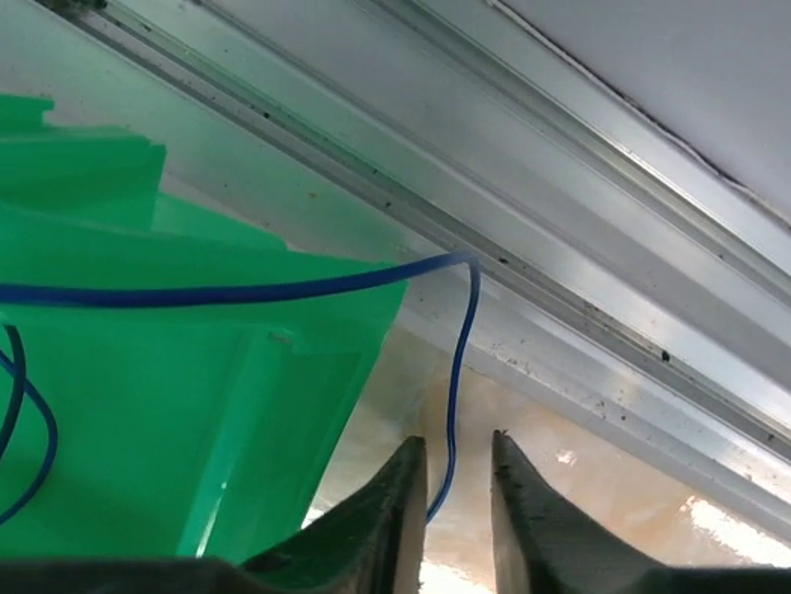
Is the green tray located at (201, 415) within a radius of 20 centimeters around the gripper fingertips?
yes

